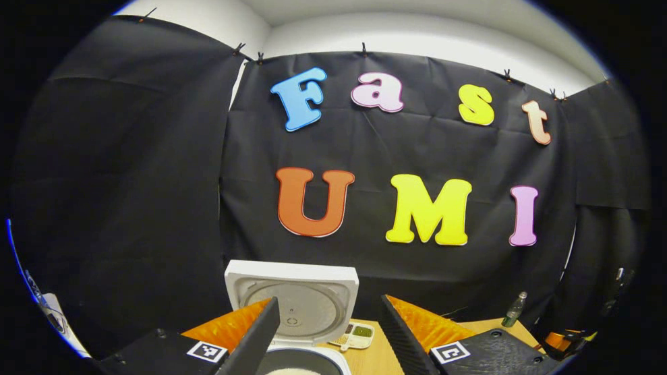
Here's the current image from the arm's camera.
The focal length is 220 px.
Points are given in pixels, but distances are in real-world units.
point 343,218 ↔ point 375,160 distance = 11.1 inches
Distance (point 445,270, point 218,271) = 38.1 inches
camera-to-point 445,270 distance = 28.0 inches
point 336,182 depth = 33.2 inches
